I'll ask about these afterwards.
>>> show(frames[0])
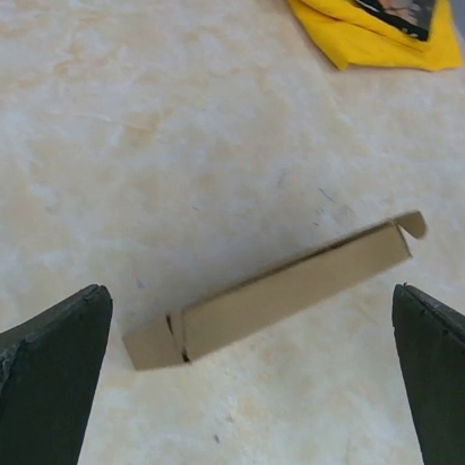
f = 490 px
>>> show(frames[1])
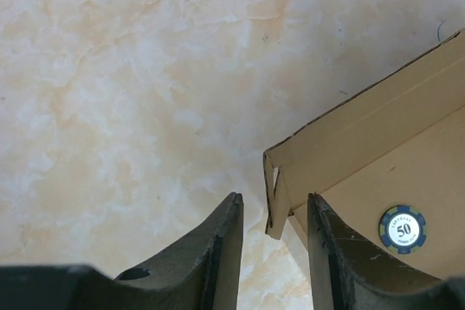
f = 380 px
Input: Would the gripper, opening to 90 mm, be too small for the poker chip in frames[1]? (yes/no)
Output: No.
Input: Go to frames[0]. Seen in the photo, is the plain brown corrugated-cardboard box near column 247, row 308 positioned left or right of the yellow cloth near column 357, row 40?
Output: Left.
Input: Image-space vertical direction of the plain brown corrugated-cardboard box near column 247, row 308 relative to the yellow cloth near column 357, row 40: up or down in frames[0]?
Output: Down.
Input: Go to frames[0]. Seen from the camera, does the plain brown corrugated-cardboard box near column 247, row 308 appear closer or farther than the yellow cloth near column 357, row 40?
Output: Closer.
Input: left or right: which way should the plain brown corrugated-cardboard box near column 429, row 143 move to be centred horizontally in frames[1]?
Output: Left.
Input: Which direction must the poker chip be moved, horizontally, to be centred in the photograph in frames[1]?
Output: Left.
